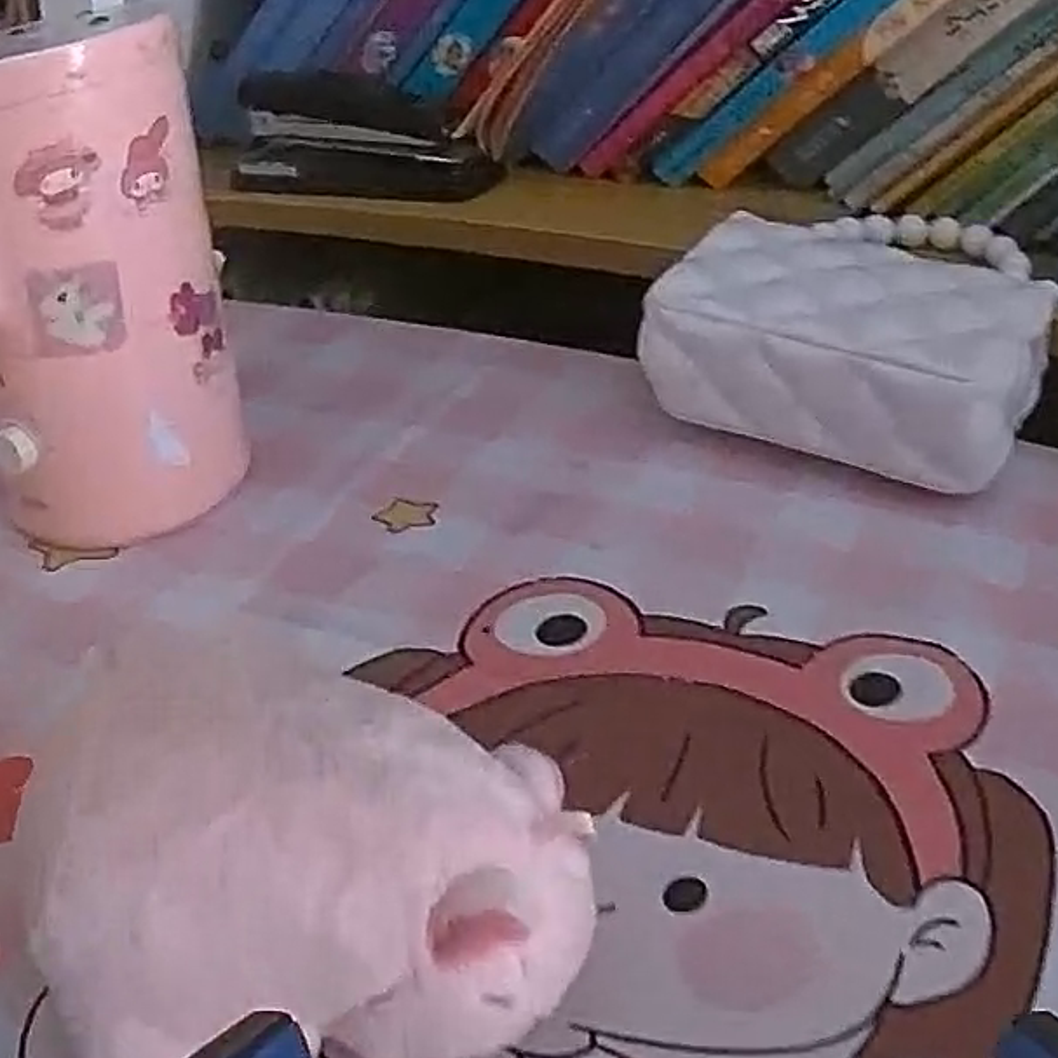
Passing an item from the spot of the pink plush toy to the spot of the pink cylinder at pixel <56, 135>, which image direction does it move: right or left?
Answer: left
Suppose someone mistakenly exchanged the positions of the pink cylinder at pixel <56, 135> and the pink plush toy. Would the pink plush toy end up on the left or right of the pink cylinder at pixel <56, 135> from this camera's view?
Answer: left
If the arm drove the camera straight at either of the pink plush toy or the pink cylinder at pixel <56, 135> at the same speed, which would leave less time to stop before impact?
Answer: the pink plush toy
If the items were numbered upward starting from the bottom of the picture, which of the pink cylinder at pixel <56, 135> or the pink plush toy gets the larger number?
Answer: the pink cylinder
